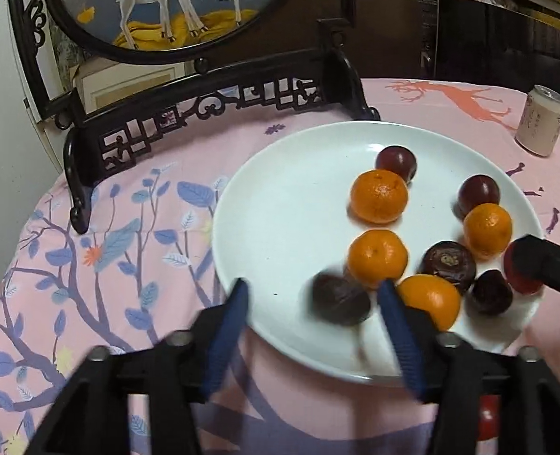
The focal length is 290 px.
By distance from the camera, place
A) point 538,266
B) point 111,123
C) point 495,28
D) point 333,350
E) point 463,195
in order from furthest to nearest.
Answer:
point 495,28
point 111,123
point 463,195
point 333,350
point 538,266

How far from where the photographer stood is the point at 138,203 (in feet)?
0.917

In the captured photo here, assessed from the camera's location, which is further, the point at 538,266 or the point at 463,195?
the point at 463,195

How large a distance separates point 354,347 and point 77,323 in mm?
220

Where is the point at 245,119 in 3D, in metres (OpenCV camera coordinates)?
(-0.049, -0.145, 0.371)

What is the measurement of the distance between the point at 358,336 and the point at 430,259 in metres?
0.069

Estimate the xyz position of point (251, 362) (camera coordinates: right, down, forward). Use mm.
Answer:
(-19, 83, 164)

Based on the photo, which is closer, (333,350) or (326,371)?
(326,371)

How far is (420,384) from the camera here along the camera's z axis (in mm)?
63

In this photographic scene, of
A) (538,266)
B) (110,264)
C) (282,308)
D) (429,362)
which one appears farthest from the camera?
(110,264)

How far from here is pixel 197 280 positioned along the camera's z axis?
8.20 inches

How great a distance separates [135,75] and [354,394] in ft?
3.991

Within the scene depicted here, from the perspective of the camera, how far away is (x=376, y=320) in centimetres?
16.7

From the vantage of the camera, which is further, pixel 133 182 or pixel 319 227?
pixel 133 182

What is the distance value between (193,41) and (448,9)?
92.8 cm

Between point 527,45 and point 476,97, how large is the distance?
888 millimetres

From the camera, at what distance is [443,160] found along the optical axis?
24.9 centimetres

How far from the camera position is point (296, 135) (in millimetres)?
273

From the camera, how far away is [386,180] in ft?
0.674

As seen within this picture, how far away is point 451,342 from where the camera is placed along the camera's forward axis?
0.069m

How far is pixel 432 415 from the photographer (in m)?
0.123

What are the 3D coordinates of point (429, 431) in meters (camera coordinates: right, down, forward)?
(0.079, 0.119, 0.117)

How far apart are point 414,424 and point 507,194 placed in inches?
7.96
